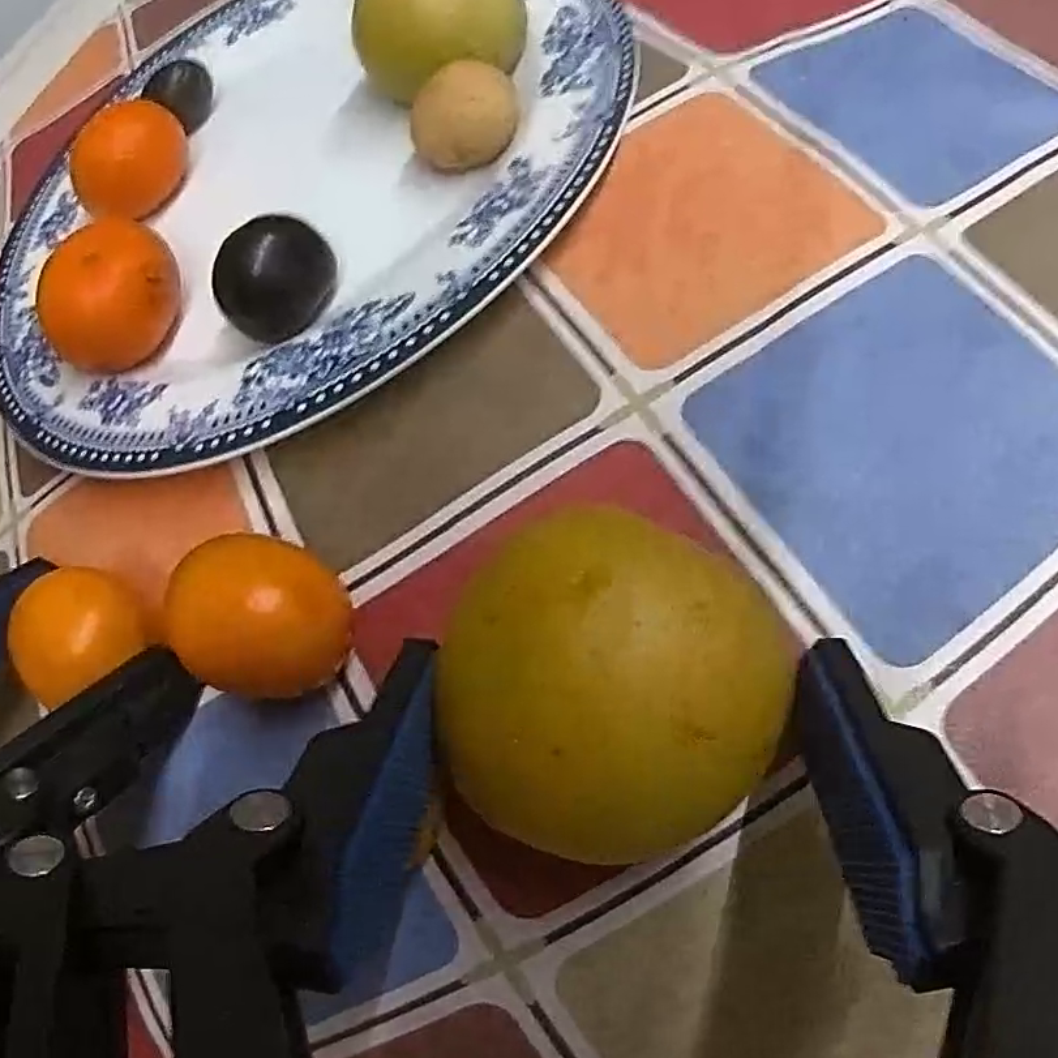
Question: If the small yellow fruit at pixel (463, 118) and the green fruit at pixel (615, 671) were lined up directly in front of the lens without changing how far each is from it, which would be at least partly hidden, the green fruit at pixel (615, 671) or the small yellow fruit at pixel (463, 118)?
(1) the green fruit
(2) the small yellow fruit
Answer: (2) the small yellow fruit

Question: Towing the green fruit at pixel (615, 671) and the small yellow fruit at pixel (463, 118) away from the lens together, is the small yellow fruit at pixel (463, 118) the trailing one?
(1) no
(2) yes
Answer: (1) no

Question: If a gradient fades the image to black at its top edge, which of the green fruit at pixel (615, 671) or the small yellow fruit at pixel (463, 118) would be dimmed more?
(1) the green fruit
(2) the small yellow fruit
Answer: (2) the small yellow fruit

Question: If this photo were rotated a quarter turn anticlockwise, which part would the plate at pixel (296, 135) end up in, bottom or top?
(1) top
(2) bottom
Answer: (2) bottom

